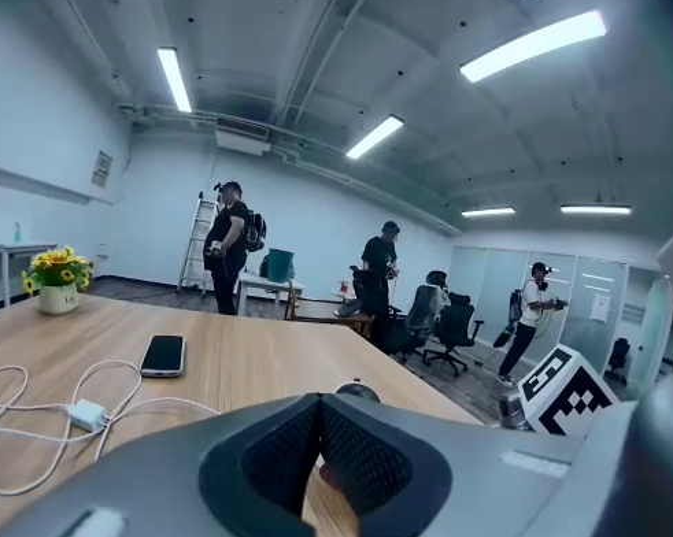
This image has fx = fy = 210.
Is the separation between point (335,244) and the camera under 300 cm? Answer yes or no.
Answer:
no
